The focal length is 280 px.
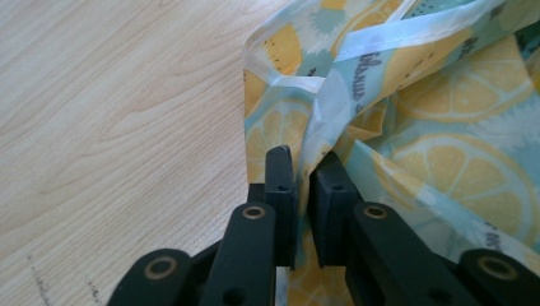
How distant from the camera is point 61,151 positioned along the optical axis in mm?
150

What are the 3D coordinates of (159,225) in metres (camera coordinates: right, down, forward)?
(-0.050, 0.033, 0.126)

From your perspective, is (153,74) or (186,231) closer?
(186,231)

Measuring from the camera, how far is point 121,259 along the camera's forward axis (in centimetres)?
12.4

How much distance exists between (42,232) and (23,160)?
0.05 m

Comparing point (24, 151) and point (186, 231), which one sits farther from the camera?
point (24, 151)

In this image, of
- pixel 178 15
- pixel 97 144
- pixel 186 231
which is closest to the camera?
pixel 186 231

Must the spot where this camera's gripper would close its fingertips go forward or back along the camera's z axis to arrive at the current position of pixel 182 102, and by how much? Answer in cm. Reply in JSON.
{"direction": "forward", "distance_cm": 3.2}

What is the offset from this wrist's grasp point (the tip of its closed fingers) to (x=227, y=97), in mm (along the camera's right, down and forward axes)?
(-32, -36, 28)

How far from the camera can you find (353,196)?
72 mm

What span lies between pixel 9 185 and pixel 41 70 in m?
0.07

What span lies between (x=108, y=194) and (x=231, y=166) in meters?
0.06

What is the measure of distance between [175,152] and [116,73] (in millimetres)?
68

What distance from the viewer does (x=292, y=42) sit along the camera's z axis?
0.445 ft

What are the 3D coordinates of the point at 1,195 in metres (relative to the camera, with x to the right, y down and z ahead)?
(-0.143, 0.023, 0.147)

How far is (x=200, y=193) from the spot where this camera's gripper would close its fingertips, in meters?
0.04

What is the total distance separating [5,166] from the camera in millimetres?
153

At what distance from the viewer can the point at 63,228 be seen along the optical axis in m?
0.13

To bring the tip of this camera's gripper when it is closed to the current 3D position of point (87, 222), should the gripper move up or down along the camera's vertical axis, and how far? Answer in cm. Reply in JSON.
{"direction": "down", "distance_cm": 2.6}

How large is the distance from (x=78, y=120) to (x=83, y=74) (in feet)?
0.10

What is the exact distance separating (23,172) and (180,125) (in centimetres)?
9.2

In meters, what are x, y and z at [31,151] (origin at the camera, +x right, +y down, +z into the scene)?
(-0.134, -0.001, 0.153)

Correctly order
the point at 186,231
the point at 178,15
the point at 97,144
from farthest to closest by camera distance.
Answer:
the point at 178,15 > the point at 97,144 > the point at 186,231

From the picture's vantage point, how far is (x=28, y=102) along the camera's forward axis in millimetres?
166

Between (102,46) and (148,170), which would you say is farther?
(102,46)

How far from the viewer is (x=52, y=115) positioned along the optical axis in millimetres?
159

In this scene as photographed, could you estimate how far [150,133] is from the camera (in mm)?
143
